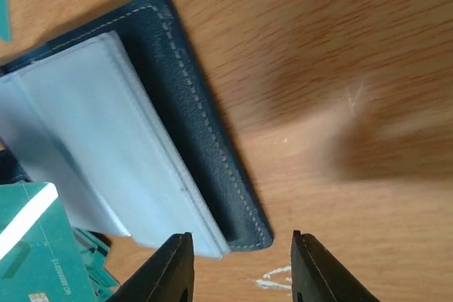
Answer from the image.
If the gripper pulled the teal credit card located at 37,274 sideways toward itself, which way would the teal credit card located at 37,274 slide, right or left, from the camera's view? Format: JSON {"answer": "right"}
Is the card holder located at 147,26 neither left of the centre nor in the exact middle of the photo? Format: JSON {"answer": "no"}
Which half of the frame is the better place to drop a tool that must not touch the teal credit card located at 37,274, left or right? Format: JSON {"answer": "right"}
